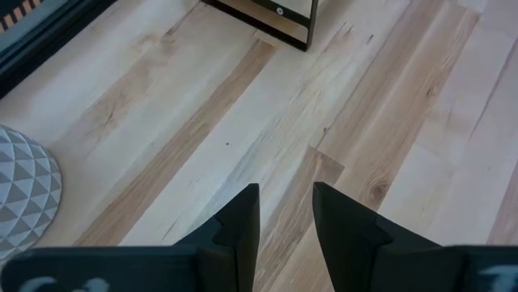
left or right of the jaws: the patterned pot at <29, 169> left
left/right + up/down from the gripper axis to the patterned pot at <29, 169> left: 20.6 centimetres and down: 3.6 centimetres
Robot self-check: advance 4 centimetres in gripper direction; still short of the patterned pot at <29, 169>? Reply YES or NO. YES
